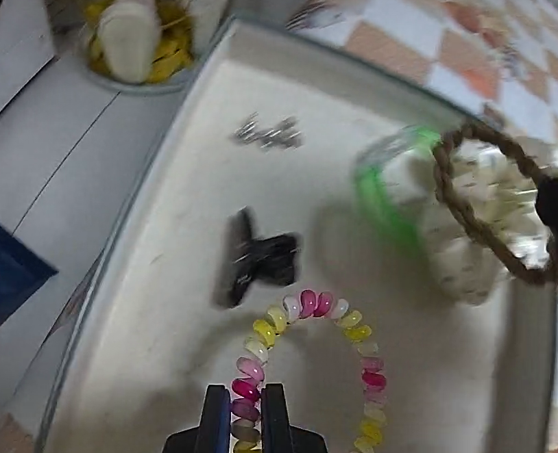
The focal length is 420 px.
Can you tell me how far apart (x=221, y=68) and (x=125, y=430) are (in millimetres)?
193

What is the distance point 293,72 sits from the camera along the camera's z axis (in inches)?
9.20

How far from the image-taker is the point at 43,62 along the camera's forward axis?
0.838 meters

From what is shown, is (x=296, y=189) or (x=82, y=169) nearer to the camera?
(x=296, y=189)

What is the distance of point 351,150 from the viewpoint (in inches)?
8.86

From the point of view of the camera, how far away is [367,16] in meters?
0.297

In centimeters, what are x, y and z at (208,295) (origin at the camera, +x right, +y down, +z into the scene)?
(-3.0, 2.9, 17.4)

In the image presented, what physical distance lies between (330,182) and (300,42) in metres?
0.079

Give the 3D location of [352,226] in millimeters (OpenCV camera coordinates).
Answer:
(36, -1, 204)

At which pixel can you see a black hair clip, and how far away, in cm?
[256,259], 17.2 cm

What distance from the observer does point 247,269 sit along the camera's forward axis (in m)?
0.170

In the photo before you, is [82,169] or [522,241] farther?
[82,169]

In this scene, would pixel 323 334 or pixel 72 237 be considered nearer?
pixel 323 334

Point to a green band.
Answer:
[377, 202]

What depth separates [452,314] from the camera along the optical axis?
200 millimetres

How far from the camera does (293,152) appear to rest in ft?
0.705

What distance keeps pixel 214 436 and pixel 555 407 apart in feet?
0.736

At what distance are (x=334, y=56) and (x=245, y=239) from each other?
117mm

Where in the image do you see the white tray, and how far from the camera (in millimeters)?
(173, 204), 189 millimeters

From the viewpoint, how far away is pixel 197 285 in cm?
17.5
